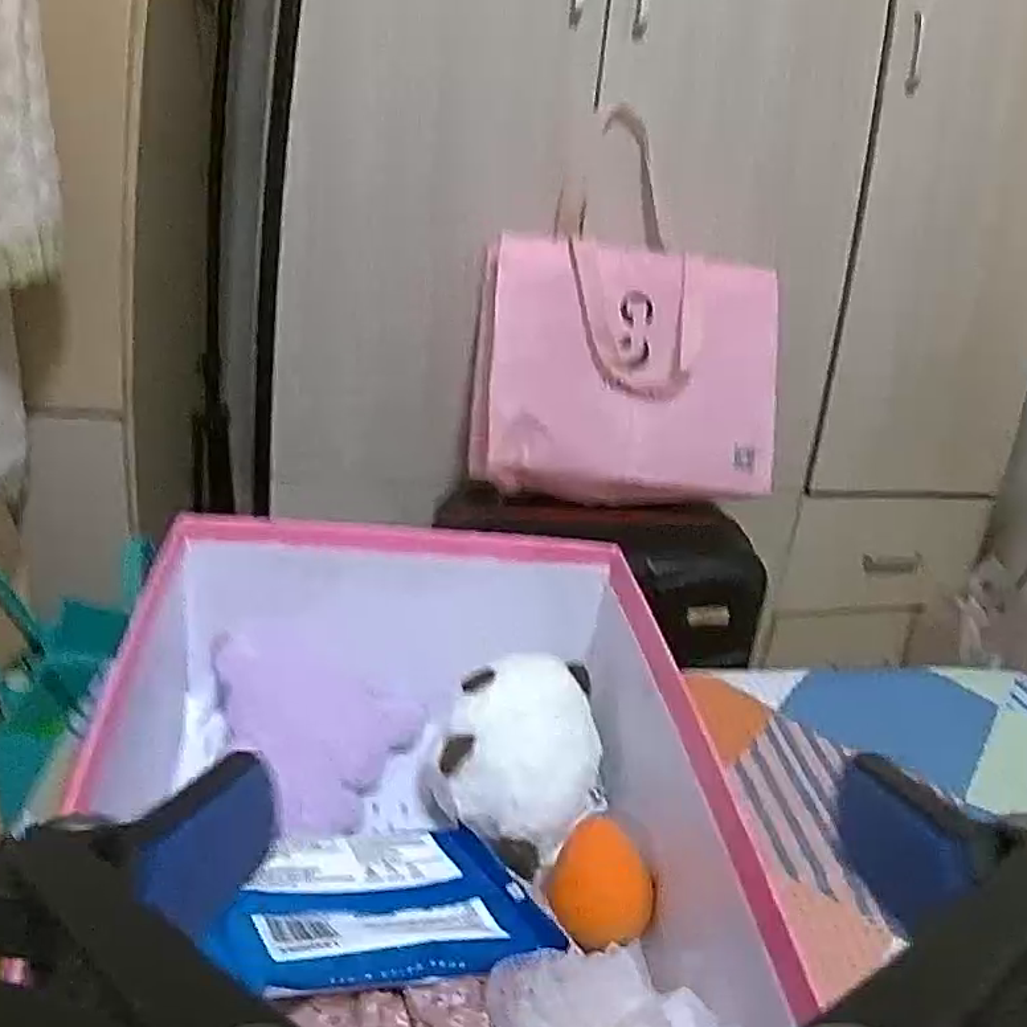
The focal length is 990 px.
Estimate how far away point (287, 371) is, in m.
1.084
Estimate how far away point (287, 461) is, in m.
1.133
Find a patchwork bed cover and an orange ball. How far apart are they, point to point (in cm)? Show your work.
Patchwork bed cover: at (958, 732), depth: about 55.7 cm
Orange ball: at (601, 880), depth: about 33.9 cm
Offset across the image: about 23.2 cm
Depth offset = 55.7 - 33.9 = 21.8 cm
Total distance = sqrt(offset across the image^2 + depth offset^2) = sqrt(23.2^2 + 21.8^2) = 31.8 cm
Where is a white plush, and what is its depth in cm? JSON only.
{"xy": [528, 745], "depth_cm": 40.5}
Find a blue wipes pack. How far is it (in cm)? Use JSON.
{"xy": [376, 917], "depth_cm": 32.5}
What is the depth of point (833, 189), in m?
1.134
